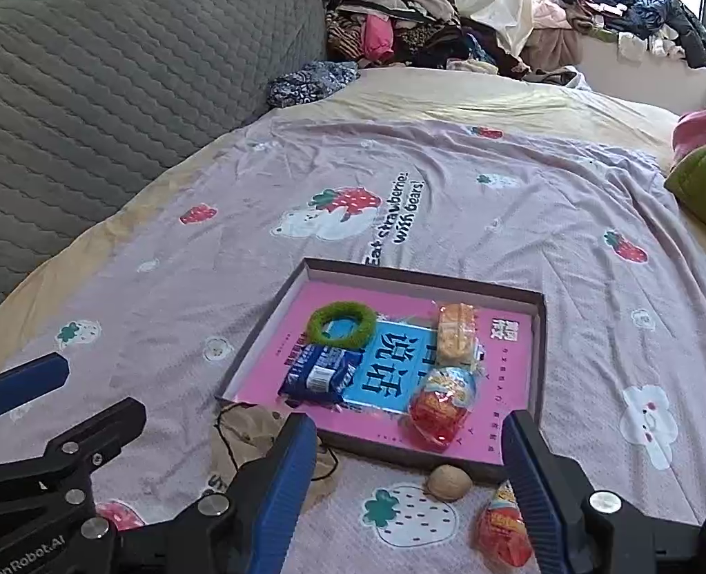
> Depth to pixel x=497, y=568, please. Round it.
Roughly 25 centimeters
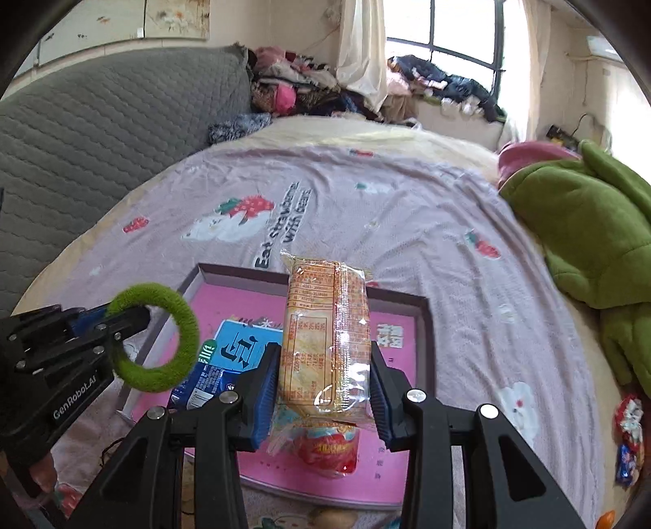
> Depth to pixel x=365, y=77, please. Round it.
Roughly 152 centimeters
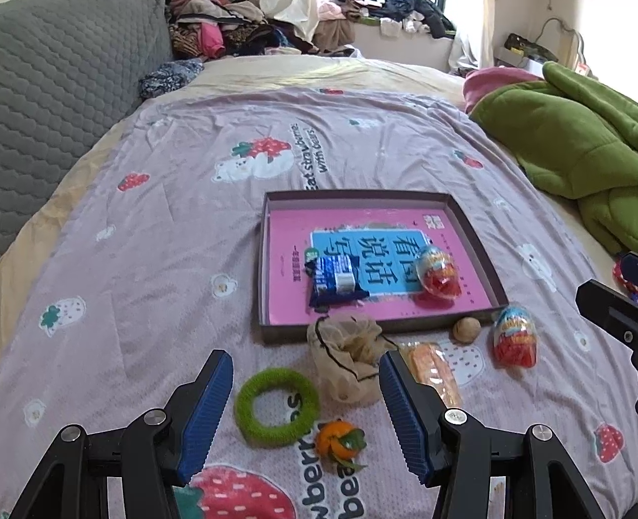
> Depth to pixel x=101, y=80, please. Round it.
Roughly 70 centimeters
